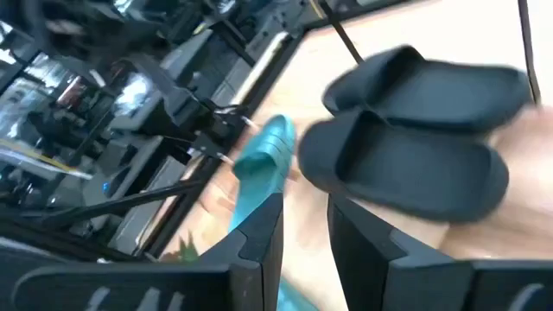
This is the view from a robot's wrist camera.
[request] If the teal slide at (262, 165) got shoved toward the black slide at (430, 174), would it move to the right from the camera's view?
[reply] Yes.
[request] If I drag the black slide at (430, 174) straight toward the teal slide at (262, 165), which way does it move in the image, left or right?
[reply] Left.
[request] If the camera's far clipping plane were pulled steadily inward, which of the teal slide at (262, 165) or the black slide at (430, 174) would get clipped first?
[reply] The teal slide.
